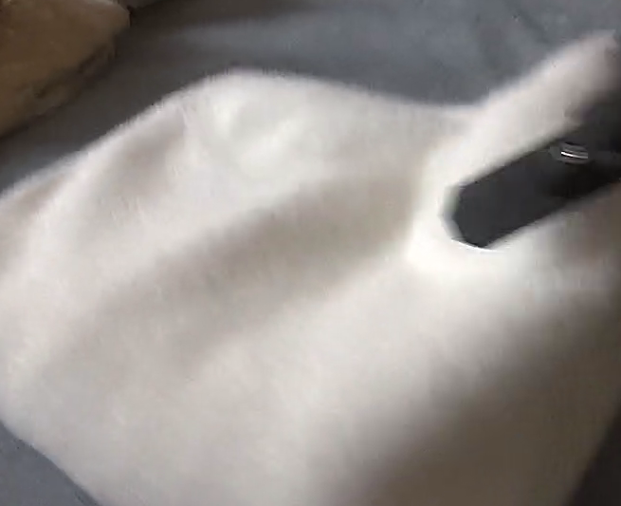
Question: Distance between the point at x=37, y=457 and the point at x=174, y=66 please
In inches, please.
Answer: 14.0 in

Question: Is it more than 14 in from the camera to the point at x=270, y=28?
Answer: yes

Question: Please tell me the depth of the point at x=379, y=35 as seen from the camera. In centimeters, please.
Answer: 55.6 cm

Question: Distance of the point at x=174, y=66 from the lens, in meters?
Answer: 0.548 m

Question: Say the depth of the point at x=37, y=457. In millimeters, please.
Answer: 282 mm

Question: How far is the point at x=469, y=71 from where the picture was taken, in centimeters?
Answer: 50.3 cm

